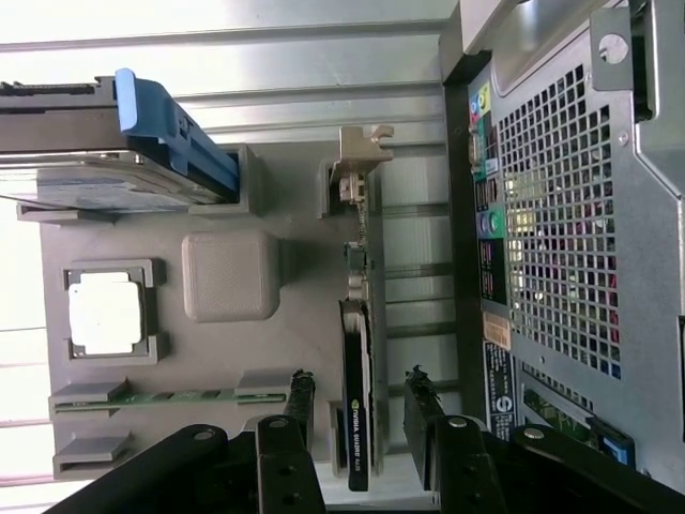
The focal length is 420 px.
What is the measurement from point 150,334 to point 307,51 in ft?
0.676

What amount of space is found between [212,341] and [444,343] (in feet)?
0.501

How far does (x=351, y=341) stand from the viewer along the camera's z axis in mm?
199

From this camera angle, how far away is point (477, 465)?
0.275ft

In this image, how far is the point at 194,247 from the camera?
13.1 centimetres

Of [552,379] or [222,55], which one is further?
[222,55]

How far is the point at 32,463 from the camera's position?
279 millimetres

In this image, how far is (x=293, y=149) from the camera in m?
0.270

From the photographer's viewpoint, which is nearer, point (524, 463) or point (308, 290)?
point (524, 463)

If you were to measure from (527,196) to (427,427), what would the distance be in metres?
0.130

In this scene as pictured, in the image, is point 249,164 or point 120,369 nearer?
point 249,164

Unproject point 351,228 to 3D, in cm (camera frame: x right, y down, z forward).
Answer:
(0.6, -2.1, 27.3)

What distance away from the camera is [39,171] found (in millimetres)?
133

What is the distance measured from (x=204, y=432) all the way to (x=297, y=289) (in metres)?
0.176

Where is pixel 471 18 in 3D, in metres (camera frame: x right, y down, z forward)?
(0.065, -0.121, 0.208)

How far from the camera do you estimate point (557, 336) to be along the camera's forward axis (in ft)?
0.588

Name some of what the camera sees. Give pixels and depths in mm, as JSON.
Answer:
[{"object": "computer case", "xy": [567, 213], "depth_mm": 166}, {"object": "hard drive", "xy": [108, 181], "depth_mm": 156}, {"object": "tray", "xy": [219, 359], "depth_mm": 273}]

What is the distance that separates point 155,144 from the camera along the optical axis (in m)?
0.131
